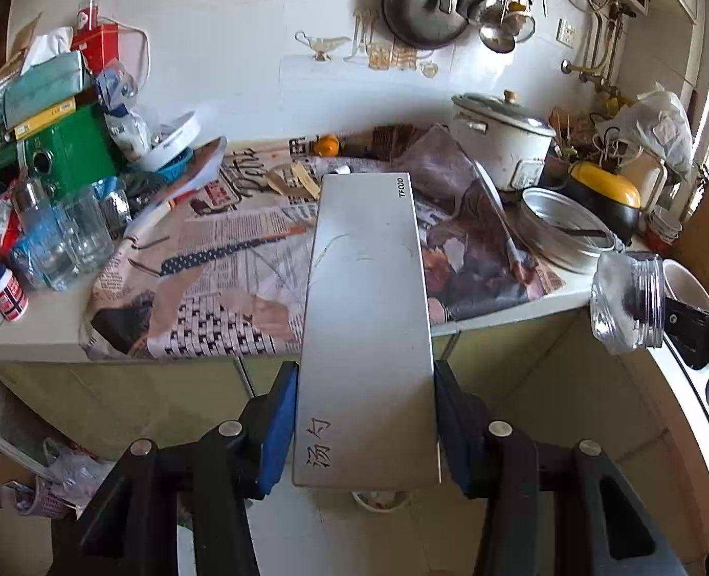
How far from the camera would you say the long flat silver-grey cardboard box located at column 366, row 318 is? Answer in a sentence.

From the viewpoint of this photo, the long flat silver-grey cardboard box located at column 366, row 318 is 11.7 cm away.

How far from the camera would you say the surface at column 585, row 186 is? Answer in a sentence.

From the viewpoint of this photo, the surface at column 585, row 186 is 56.1 cm away.

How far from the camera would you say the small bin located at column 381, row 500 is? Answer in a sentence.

From the viewpoint of this photo, the small bin located at column 381, row 500 is 72.6 cm away.

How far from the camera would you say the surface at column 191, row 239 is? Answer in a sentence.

From the viewpoint of this photo, the surface at column 191, row 239 is 45.3 cm away.

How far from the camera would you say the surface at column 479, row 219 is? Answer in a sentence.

From the viewpoint of this photo, the surface at column 479, row 219 is 53.2 cm away.

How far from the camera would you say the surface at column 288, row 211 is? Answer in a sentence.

From the viewpoint of this photo, the surface at column 288, row 211 is 52.6 cm away.

